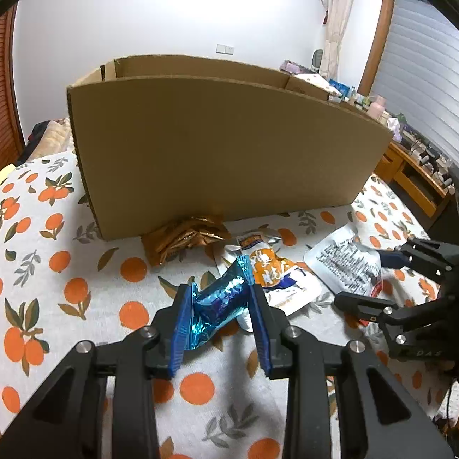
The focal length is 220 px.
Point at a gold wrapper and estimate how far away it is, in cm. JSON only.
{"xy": [185, 237], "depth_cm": 15.3}
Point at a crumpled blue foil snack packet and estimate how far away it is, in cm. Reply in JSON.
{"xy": [220, 300], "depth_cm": 11.2}
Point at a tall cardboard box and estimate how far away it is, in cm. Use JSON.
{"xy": [224, 148], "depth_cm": 13.1}
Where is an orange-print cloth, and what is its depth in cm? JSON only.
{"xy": [47, 282], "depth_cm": 12.3}
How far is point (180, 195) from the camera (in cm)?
15.1
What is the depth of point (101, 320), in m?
0.119
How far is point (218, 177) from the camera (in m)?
0.150
